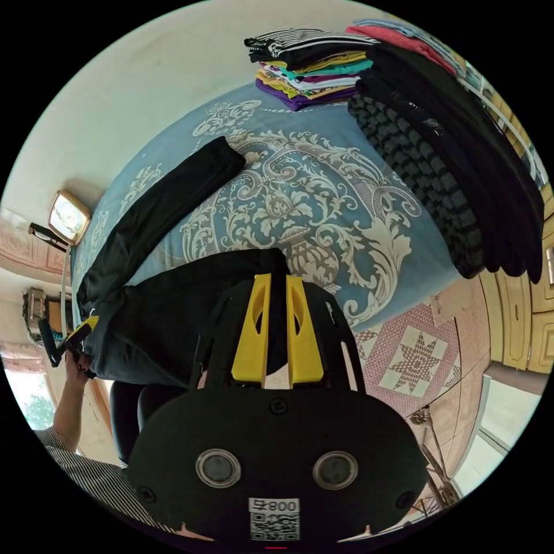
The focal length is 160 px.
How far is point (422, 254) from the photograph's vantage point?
162 millimetres

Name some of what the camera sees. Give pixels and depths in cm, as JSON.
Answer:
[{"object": "blue bedspread", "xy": [323, 190], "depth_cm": 21.0}]

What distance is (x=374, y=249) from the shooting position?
0.178 meters

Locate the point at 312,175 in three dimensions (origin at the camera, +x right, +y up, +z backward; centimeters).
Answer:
(5.3, 16.4, -21.9)

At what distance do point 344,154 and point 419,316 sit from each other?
77.8 cm

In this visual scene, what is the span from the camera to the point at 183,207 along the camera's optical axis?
0.270 metres

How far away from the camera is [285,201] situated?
22.4 centimetres

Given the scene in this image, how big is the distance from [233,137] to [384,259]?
16.44 inches

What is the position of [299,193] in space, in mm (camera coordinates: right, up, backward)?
(32, 129, -219)

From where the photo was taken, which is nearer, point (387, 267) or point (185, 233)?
point (387, 267)

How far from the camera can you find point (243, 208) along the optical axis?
0.240 meters

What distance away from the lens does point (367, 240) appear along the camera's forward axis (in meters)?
0.182

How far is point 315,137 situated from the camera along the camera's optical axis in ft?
0.766

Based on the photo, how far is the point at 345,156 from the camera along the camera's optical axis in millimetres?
214

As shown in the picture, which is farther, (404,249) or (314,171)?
(314,171)

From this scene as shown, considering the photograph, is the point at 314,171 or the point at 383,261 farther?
the point at 314,171

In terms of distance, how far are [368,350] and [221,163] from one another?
2.760 feet

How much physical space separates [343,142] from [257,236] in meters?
0.243
